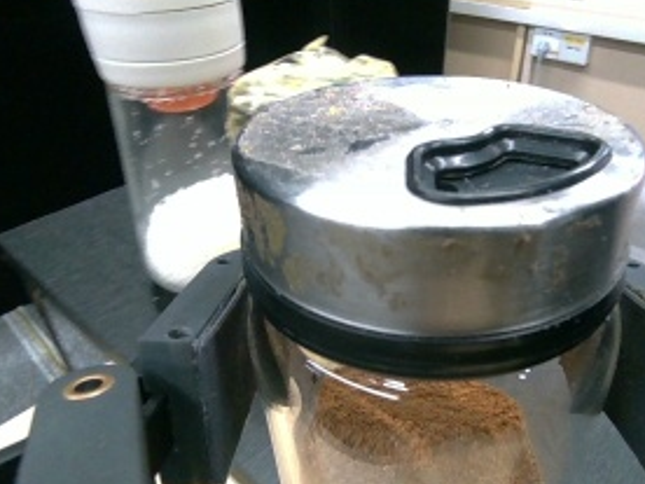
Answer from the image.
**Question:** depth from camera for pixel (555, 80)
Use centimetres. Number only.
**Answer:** 150.1

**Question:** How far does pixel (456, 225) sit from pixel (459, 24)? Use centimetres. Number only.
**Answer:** 183.2

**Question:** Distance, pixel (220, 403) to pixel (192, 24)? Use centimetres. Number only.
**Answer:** 15.2

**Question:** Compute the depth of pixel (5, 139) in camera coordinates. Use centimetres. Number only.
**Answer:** 116.1

